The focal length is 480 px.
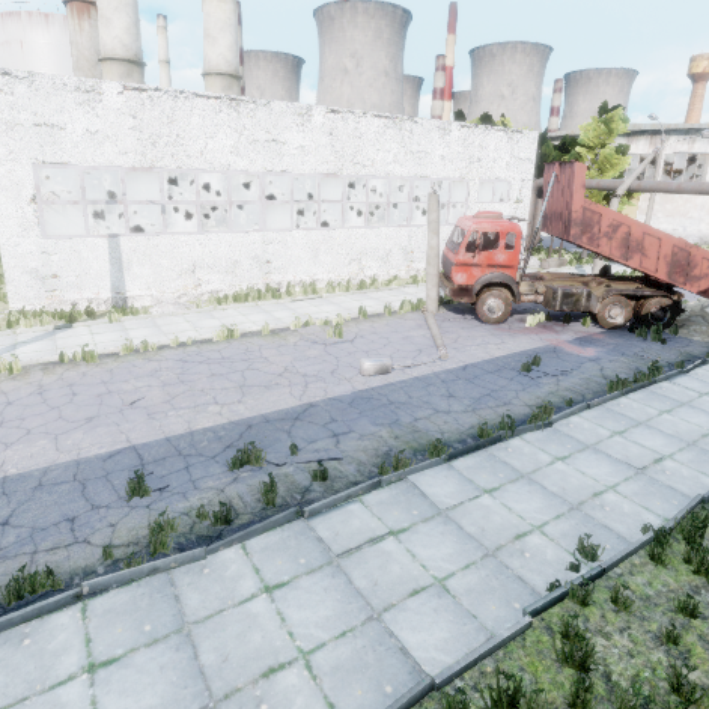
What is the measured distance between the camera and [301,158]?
20.0m

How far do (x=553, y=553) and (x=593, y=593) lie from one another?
0.96m

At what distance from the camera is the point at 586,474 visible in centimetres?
914

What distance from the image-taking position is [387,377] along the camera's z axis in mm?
12986

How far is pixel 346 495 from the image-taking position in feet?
26.8

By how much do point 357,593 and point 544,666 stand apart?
88.0 inches

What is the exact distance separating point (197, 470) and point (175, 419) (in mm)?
2083

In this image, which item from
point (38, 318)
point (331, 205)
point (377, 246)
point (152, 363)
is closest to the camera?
point (152, 363)

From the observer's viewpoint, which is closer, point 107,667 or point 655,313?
point 107,667

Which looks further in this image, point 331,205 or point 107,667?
point 331,205

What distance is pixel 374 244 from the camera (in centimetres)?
2338

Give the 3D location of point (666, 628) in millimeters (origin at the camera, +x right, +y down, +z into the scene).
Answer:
(3658, 3177, 6046)

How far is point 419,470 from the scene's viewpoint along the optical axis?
8942 mm

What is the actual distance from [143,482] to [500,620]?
5.58 meters

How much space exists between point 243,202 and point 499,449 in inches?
572

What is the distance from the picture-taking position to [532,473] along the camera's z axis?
359 inches

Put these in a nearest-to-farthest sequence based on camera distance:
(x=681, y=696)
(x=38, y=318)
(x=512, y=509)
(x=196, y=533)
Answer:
(x=681, y=696), (x=196, y=533), (x=512, y=509), (x=38, y=318)

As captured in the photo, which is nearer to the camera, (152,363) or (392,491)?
(392,491)

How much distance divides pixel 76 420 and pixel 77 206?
27.2 m

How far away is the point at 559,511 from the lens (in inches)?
321

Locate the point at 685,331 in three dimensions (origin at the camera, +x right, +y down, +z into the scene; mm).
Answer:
(12055, -893, 17613)

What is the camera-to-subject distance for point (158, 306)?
18.0 meters

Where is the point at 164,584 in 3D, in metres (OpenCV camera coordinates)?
(-2.44, 2.92, 6.52)
